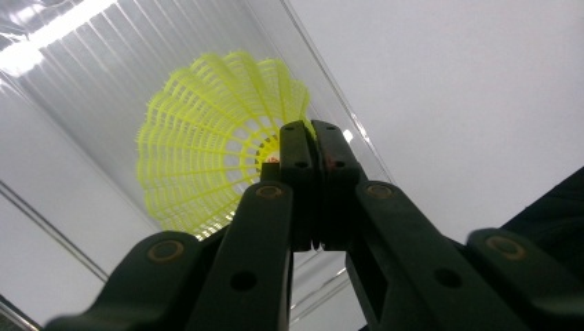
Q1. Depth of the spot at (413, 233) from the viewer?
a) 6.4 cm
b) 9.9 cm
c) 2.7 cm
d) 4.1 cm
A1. a)

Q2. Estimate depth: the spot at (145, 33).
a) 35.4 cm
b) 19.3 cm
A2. b)

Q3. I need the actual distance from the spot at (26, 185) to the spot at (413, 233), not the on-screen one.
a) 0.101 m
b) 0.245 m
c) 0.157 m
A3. b)

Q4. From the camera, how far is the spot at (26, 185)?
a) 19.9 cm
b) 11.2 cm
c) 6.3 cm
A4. a)

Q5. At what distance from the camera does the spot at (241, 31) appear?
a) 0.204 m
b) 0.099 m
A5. a)

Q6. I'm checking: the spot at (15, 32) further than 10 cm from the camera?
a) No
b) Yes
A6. b)

